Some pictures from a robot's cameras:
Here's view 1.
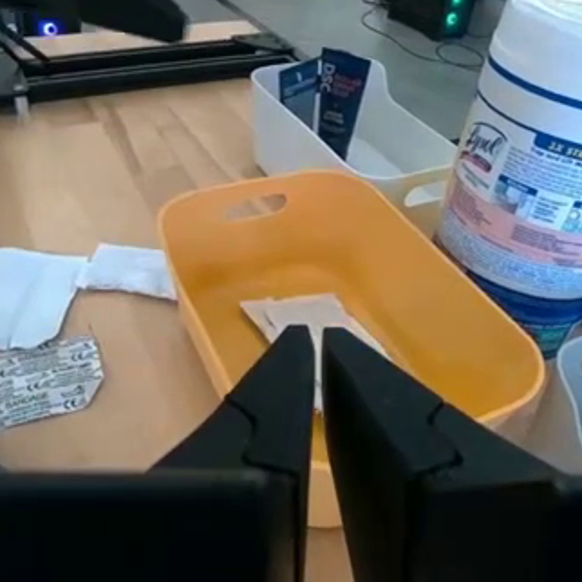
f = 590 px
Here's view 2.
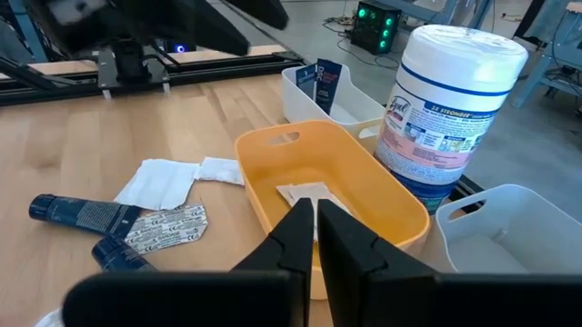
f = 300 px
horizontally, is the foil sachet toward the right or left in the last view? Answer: Left.
